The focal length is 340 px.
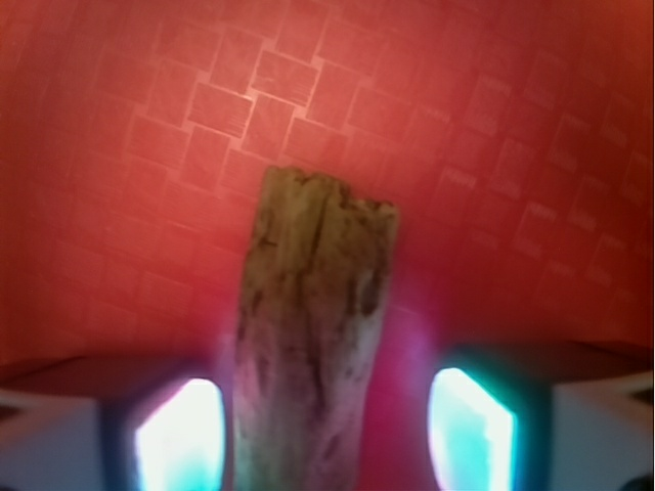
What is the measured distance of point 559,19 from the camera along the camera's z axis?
6.3cm

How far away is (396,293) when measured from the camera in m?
0.072

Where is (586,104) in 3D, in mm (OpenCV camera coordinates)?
(59, -31, 66)

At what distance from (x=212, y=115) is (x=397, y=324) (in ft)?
0.191

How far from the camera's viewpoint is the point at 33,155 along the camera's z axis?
67mm

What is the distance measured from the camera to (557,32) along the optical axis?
0.209 ft

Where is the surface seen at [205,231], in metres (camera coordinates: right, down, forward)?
(-0.022, -0.004, 0.070)

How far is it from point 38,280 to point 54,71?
45 mm

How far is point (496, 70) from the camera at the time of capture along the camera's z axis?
0.214ft

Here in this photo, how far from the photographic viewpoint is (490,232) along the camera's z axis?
0.070 m

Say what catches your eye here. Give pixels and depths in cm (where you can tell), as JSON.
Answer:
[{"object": "red tray", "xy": [491, 113], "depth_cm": 6.6}, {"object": "wood chip", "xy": [312, 339]}]

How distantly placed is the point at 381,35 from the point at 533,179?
43 mm

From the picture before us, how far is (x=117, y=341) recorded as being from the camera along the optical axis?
0.073 metres

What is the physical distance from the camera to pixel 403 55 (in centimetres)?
6.5
